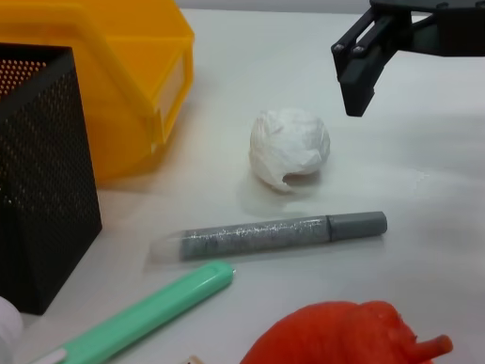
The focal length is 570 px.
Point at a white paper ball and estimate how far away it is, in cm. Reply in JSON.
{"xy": [289, 149], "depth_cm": 34.5}
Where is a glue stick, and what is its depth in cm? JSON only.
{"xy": [273, 237], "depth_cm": 30.8}
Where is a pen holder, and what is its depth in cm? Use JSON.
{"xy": [2, 166], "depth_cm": 23.7}
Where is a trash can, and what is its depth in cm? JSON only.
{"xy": [68, 26], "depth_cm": 31.5}
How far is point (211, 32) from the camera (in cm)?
65.8
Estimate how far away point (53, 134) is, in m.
0.270
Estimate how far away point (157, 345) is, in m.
0.257
